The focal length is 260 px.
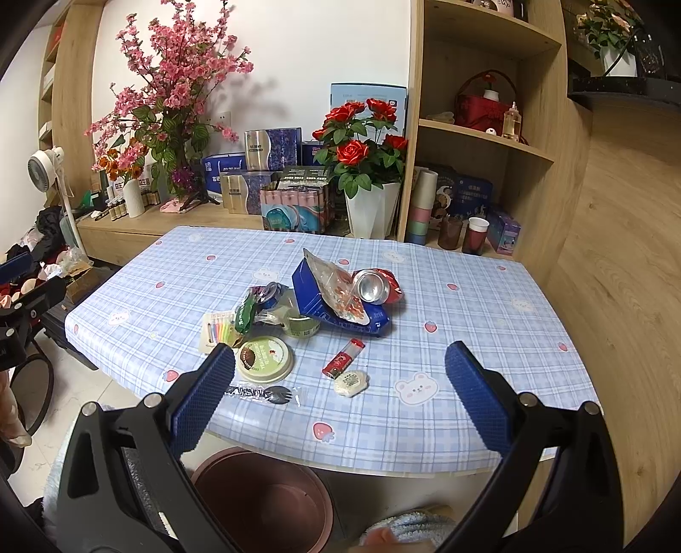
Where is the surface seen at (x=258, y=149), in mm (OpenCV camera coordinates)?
(-302, -455, 855)

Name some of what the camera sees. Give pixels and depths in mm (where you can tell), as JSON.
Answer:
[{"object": "clear wrapper", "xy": [336, 285]}, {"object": "plaid table", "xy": [490, 298], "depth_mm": 540}]

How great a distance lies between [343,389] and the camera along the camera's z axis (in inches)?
13.48

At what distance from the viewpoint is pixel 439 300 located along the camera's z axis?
532mm

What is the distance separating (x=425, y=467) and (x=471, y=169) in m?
0.970

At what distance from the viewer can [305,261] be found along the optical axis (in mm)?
442

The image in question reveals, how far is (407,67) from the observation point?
73.6cm

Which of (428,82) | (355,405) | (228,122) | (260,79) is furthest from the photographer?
(228,122)

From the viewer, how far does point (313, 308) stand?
1.198 ft

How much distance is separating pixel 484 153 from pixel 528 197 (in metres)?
0.268

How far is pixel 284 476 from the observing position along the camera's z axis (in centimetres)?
47.7

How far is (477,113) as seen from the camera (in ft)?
2.104

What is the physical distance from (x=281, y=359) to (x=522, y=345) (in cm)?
45.0

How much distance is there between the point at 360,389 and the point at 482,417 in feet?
0.971

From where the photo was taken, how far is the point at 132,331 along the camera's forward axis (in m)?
0.398

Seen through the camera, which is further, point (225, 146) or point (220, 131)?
point (225, 146)

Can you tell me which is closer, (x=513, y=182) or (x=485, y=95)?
(x=485, y=95)

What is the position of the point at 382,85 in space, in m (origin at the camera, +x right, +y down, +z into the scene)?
(0.143, -0.652, 0.733)
